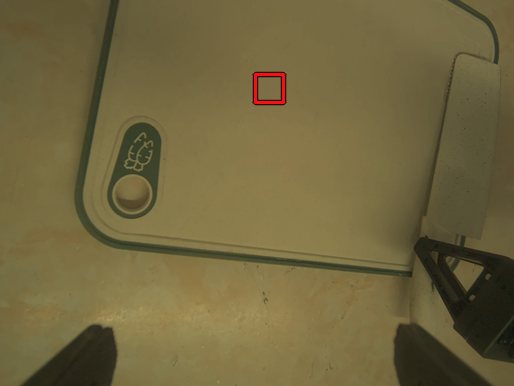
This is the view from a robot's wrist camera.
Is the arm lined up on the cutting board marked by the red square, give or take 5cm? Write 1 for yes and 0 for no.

1

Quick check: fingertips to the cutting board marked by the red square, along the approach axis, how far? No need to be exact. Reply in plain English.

19cm in the pointing direction.

